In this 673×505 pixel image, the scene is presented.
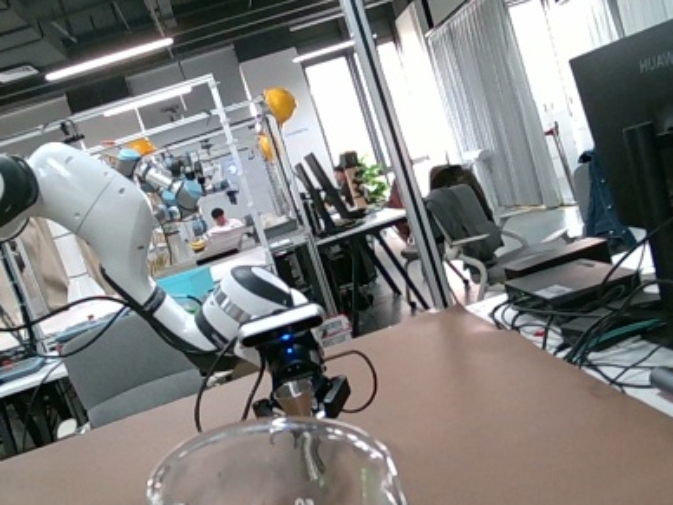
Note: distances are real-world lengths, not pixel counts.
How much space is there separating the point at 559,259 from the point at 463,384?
1.820 ft

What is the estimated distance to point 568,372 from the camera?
0.998m

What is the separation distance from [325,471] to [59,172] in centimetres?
83.5

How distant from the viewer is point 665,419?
2.538 ft

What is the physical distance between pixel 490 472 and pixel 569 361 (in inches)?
13.54

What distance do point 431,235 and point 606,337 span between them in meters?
0.577

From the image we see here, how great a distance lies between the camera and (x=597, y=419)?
2.714ft

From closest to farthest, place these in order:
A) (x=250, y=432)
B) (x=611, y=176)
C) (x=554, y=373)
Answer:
(x=250, y=432), (x=554, y=373), (x=611, y=176)

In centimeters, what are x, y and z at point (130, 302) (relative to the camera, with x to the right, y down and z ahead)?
(-28.5, 7.0, 92.5)

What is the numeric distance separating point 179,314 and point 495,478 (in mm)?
464

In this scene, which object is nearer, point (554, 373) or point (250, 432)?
point (250, 432)

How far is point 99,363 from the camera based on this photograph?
2.310 meters

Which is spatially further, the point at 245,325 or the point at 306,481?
the point at 245,325

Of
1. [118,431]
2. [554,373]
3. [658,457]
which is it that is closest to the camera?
[658,457]

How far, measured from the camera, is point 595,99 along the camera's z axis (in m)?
1.151

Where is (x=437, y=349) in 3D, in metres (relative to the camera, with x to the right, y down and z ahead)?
(0.195, 0.188, 1.286)

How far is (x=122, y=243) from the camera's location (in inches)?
35.80

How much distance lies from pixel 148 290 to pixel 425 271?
0.805 meters

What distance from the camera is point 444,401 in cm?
102.3

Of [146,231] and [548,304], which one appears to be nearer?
[146,231]

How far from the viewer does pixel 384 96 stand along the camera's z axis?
1498mm

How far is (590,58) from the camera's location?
1.144 m

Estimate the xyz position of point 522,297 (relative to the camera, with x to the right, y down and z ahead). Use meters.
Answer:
(0.377, 0.092, 1.359)
